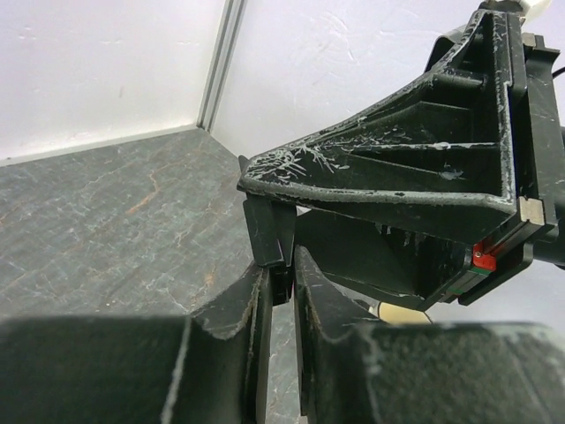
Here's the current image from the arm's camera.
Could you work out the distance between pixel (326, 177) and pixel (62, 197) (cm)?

53 cm

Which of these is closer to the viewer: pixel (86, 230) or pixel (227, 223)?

pixel (86, 230)

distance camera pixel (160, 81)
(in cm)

68 cm

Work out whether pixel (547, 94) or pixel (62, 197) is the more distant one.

pixel (62, 197)

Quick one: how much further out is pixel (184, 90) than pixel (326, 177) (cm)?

62 cm

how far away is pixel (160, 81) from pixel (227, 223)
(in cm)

32 cm

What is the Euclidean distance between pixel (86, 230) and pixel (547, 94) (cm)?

53 cm

